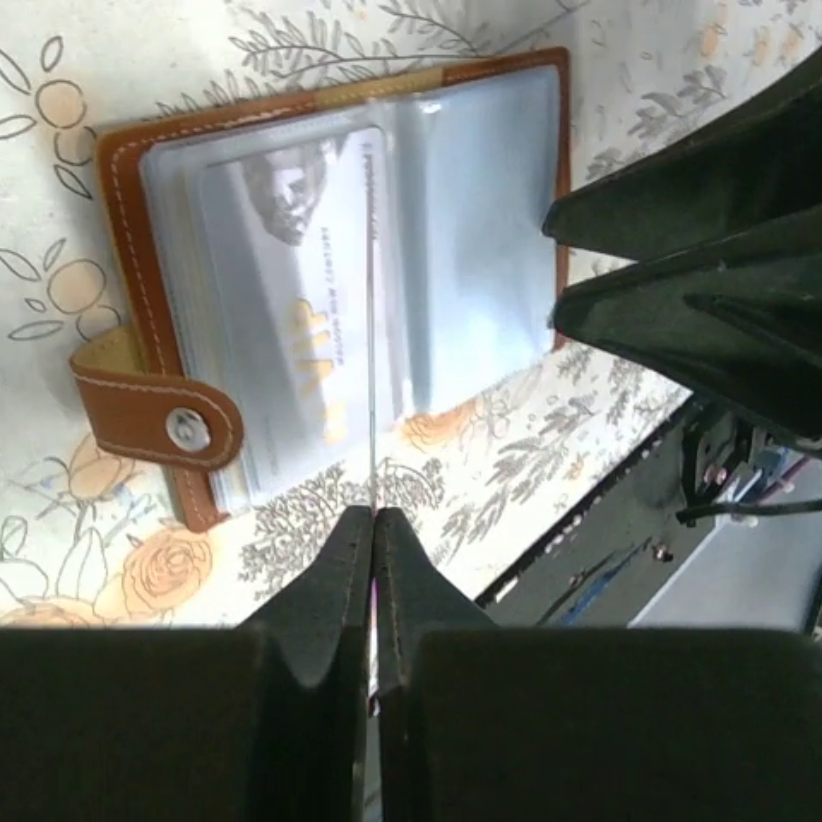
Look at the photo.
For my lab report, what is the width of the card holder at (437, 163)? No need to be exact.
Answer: About 9 cm
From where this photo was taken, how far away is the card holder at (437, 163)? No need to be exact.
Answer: About 20 cm
